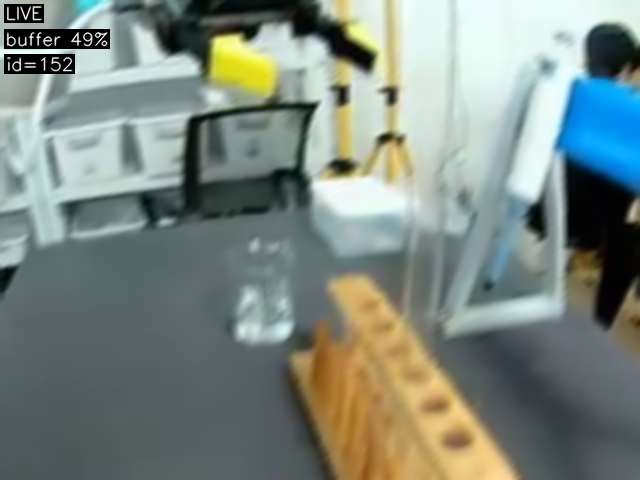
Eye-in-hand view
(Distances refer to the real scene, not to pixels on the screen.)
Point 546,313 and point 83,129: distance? 1.678 m or so.
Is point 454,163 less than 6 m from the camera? yes
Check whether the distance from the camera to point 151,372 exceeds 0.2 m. yes
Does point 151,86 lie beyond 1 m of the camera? yes
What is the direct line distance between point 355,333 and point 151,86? 2.008 m
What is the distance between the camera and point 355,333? About 0.371 m from the camera.
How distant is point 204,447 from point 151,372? Approximately 0.115 m.
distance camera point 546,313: Approximately 0.546 m.
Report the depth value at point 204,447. Maybe 0.360 m.
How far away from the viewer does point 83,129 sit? Maybe 1.706 m.
